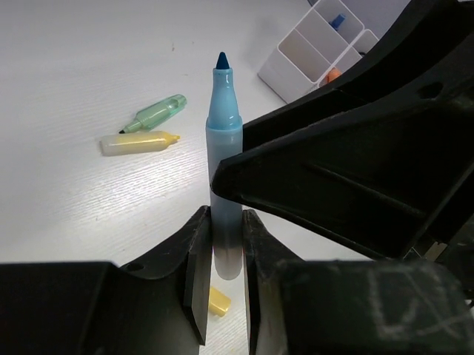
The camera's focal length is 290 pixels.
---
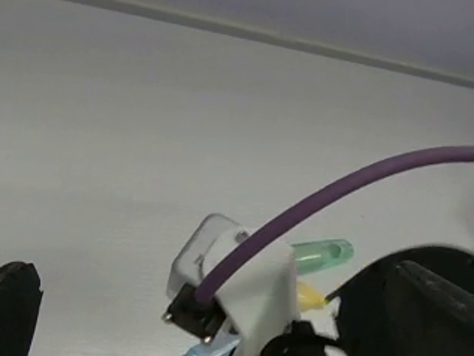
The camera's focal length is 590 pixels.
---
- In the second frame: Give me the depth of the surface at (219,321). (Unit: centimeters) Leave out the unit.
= 24.8
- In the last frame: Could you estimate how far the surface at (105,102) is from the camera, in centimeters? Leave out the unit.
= 56.2
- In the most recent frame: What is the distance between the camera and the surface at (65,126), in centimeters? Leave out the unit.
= 52.7
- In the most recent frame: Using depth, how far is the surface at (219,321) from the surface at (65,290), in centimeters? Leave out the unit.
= 22.3
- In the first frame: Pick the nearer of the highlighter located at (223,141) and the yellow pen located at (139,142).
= highlighter
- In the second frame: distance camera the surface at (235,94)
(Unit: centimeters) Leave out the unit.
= 63.9
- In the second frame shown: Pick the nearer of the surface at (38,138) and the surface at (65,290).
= surface at (65,290)
